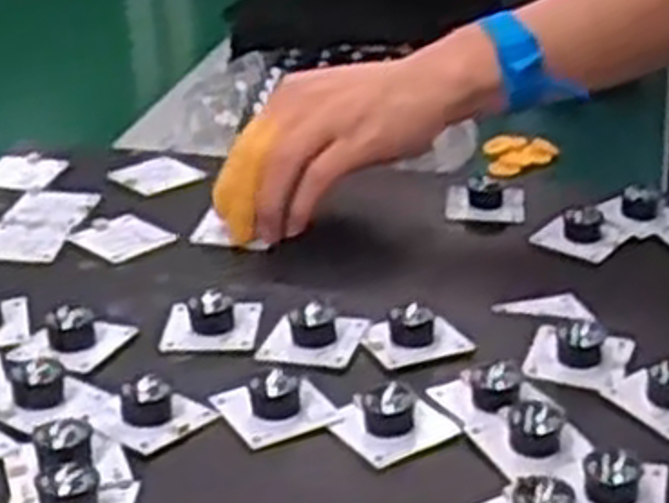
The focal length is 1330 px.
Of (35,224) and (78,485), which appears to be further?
(35,224)

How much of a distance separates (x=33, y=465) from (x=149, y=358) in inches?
3.76

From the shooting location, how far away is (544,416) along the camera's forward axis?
53.0 centimetres

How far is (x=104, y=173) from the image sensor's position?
2.675 feet

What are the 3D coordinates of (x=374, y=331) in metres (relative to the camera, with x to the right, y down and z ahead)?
(0.018, 0.037, 0.607)

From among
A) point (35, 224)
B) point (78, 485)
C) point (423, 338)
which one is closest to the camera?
point (78, 485)

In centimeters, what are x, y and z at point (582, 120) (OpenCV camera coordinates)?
(18.9, -9.9, 100.5)

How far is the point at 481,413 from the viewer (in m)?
0.546

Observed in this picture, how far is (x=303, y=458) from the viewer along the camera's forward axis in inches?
20.84

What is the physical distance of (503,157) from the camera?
93.9 cm

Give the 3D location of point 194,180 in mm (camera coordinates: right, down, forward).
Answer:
(-83, -42, 810)

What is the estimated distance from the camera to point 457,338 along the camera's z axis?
23.85 inches

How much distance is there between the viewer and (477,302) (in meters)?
0.665

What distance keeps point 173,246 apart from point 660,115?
49.2cm

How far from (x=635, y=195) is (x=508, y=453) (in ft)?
0.933

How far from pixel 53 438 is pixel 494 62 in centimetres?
35.8

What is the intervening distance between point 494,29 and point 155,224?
0.220 m

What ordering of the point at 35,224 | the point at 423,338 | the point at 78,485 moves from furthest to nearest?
the point at 35,224 > the point at 423,338 > the point at 78,485

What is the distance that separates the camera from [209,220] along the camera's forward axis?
743 mm

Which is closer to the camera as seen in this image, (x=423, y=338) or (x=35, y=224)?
(x=423, y=338)

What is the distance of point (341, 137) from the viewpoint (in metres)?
0.720

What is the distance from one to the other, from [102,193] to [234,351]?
22.7 cm
